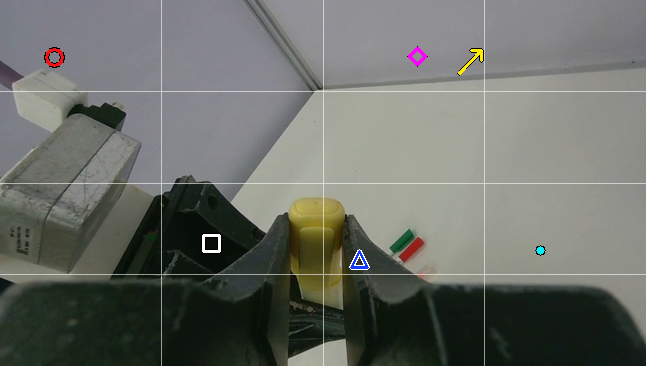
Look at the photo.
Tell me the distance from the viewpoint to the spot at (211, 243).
16.7cm
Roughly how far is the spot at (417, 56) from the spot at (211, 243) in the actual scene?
65.1cm
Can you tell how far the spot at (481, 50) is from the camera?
59.4cm
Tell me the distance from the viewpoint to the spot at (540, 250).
37.7cm
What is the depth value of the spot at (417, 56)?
68.6cm
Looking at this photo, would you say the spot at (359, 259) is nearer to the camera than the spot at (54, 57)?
Yes
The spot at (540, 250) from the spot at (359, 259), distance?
37.6cm
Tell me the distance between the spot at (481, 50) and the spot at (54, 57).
77.7cm
